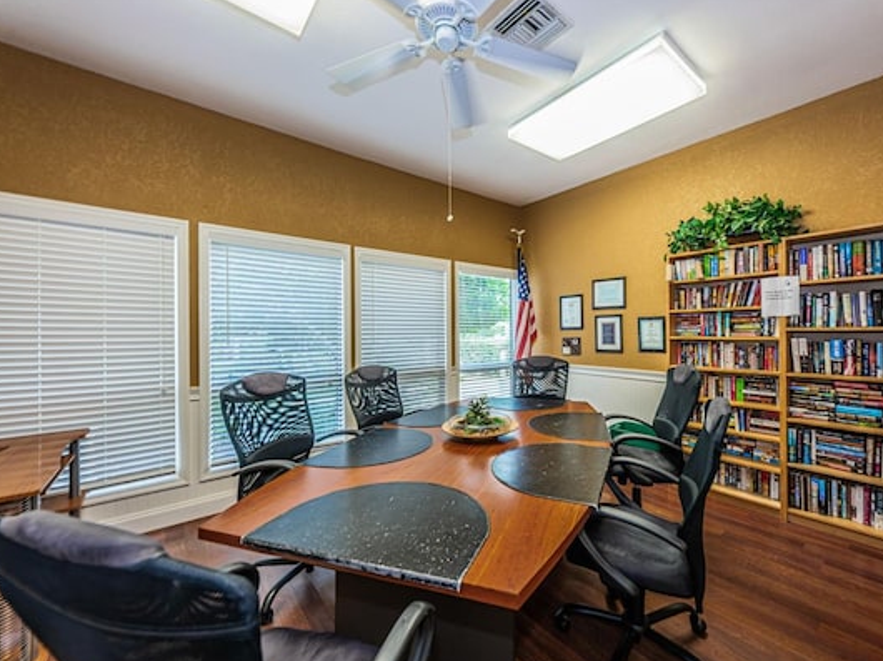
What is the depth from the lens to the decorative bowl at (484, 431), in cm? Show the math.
Opposite edges: (442, 430), (517, 426)
Real size across the view ≈ 39.6 cm
Size in pixels = √((517 - 442)² + (430 - 426)²) = 75 px
Focal length ≈ 380 px
Distance = focal length × real size / size in pixels = 380 × 39.6 / 75 = 200.6 cm
